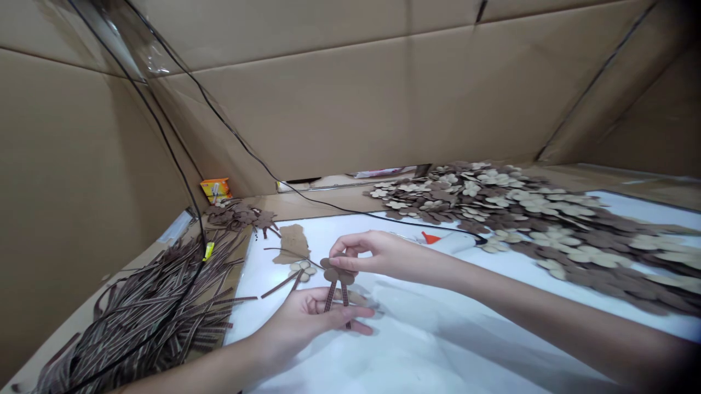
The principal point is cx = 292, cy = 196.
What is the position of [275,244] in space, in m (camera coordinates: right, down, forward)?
(-0.037, 0.137, 0.371)

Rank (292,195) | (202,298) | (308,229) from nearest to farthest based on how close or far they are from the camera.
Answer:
(202,298), (308,229), (292,195)

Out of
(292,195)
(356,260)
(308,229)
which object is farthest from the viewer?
(292,195)

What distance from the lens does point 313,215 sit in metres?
0.45

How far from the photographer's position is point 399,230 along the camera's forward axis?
1.188 ft

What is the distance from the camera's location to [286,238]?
0.38 metres

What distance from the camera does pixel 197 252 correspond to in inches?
14.27

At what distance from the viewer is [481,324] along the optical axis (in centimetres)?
20.2

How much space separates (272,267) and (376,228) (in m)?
0.24

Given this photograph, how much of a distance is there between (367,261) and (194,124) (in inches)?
21.76

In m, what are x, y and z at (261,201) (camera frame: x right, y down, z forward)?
(-0.099, 0.021, 0.562)

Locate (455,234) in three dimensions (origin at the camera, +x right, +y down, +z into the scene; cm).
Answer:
(29.0, 9.0, 30.7)

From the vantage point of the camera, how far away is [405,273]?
0.531ft

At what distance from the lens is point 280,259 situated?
0.33 metres

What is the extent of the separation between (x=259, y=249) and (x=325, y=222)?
0.17 m

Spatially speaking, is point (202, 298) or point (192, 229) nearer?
point (202, 298)

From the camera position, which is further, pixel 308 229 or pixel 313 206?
pixel 313 206

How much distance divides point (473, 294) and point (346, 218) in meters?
0.28

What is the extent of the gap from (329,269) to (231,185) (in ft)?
1.55

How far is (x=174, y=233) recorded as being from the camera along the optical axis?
448mm

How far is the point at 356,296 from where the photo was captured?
0.20 meters

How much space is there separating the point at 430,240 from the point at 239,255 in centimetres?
36.0

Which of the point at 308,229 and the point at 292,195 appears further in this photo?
the point at 292,195
